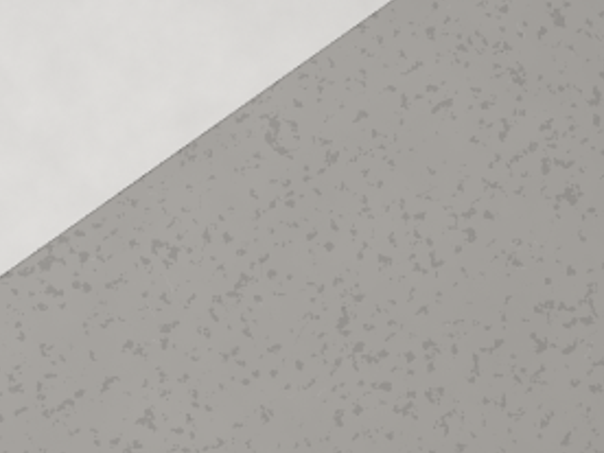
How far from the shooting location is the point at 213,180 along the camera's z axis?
534 mm

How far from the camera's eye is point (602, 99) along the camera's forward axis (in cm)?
53.7

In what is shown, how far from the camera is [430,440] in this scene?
1.647 feet

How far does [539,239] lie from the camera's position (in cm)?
52.2

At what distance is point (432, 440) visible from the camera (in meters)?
0.502
